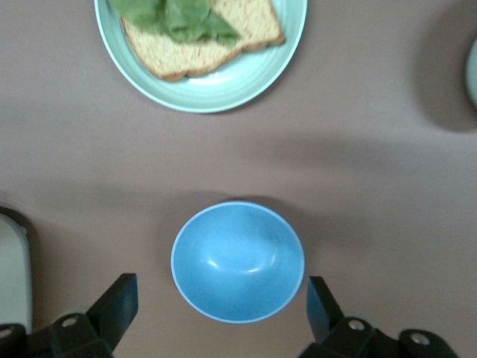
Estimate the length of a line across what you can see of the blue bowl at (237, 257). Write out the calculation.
Real span ~ 13.4 cm
Opposite edges: (171, 262), (303, 262)
Apparent span = 303 - 171 = 132 px
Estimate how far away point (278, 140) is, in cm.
31.8
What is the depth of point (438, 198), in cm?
32.2
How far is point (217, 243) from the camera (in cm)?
33.5
